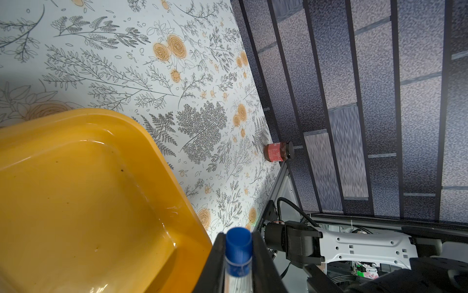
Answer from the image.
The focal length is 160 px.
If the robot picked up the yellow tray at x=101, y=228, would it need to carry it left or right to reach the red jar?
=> right
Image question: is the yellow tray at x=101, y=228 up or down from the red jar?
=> down
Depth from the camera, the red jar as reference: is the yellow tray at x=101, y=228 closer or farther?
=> closer
